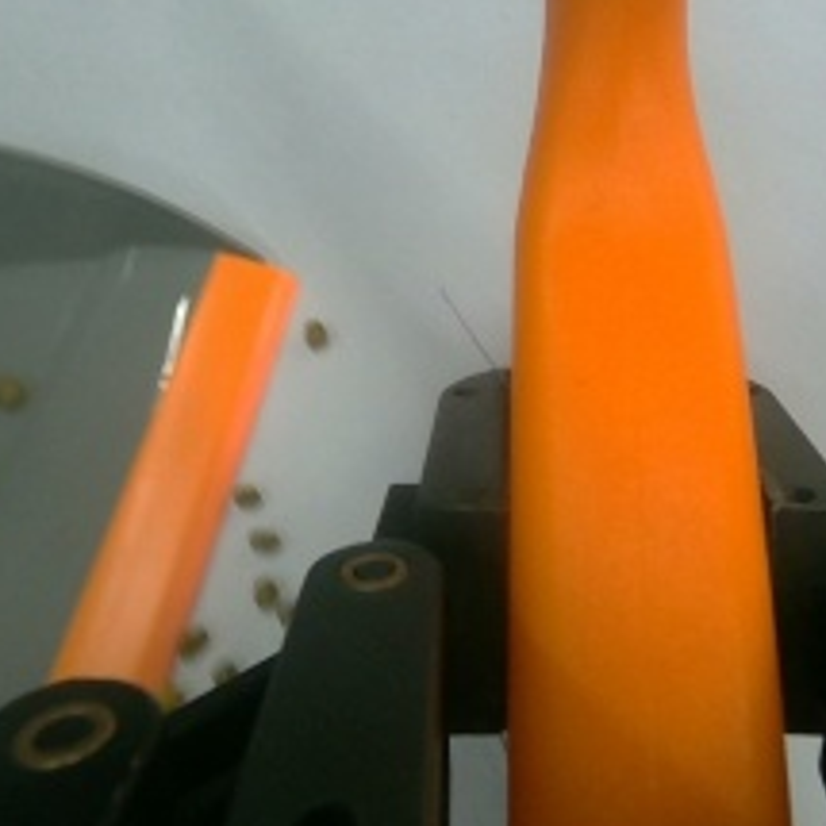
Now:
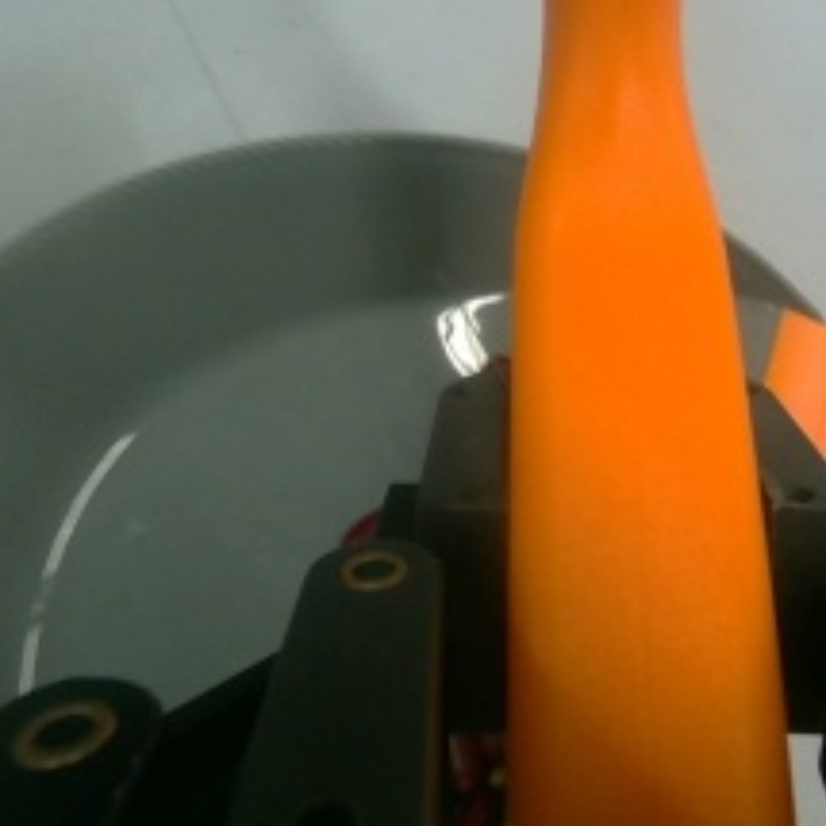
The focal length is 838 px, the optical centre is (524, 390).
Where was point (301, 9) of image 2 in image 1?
out of view
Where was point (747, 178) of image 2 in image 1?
[224, 135]
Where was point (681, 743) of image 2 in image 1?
moved
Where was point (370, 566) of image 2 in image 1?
on the gripper
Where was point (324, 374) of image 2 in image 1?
out of view
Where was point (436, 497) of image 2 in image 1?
on the gripper
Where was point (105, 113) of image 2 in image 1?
out of view
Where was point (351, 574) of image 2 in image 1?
on the gripper
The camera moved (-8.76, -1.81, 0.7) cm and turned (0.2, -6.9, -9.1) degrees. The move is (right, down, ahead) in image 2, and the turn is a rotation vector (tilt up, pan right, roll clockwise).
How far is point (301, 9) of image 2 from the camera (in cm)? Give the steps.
In image 1: out of view, so can't triangulate
Depth ≈ 23.0 cm
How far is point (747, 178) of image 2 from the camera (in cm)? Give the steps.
In image 1: (224, 135)
Lens distortion: small
Corrected for the turn = (224, 135) rotated by (-0.2, 6.9, 9.1) degrees = (375, 111)
Parallax in x = 375 - 747 = -372 px
Pixels from centre = 375 - 524 = -149 px
Depth = (focal length * move right - pixels from centre * move ahead) / parallax = (838 * (-8.76) - (-149) * 0.7) / (-372) = (-7340.88 - (-104.3)) / (-372) = -7236.58 / (-372) = 19.5 cm
